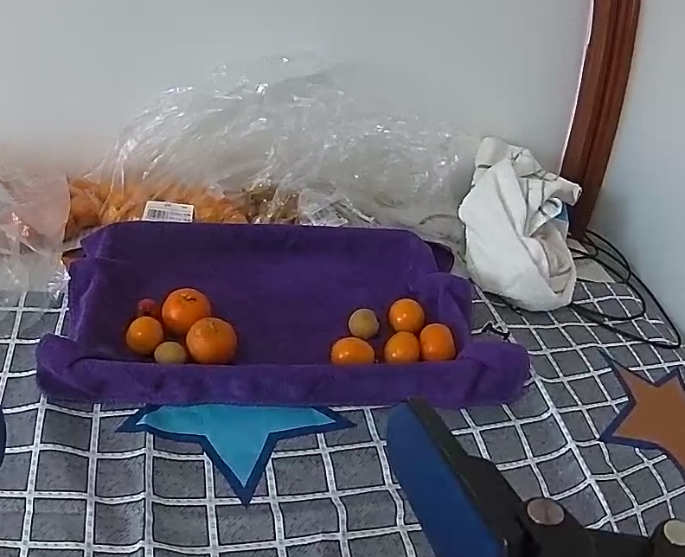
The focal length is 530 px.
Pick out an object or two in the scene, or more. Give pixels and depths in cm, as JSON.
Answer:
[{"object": "white cloth", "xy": [521, 224], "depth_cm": 56.8}, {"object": "purple towel tray", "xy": [274, 263], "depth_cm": 56.0}]

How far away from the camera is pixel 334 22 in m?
0.61

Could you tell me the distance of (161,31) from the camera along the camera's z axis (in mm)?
549

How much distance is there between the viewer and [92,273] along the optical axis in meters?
0.44

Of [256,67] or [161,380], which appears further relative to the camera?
[256,67]

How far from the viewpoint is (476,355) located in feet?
1.46

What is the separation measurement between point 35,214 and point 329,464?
14.80 inches

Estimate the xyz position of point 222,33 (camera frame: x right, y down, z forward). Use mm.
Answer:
(-130, -292, 573)

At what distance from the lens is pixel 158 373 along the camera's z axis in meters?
0.37

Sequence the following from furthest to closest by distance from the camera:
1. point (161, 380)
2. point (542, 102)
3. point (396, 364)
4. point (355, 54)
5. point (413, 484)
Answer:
point (542, 102) → point (355, 54) → point (396, 364) → point (161, 380) → point (413, 484)

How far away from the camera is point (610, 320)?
1.943 feet

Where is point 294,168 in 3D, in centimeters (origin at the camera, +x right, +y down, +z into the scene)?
(-5.5, -13.2, 62.8)

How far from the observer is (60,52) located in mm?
521

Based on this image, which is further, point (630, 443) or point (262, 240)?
point (262, 240)

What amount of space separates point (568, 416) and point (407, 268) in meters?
0.23

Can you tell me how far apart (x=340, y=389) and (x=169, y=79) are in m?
0.42

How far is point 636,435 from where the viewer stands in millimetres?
438

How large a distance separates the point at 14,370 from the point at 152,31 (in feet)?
1.36
